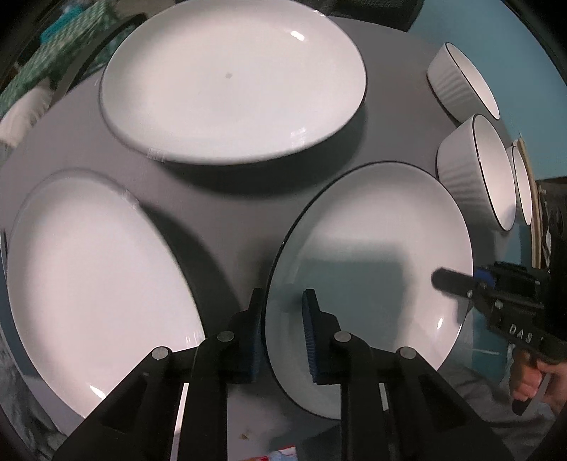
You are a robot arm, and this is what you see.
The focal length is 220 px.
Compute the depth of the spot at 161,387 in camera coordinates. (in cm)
Looks like 4.8cm.

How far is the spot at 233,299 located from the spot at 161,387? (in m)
0.088m or so.

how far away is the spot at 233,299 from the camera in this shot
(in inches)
Depth: 5.4in.

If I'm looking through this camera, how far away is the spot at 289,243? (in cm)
The spot at 289,243 sits about 11.2cm away.

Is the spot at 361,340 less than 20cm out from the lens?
Yes.

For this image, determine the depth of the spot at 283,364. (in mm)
It's about 108mm away.

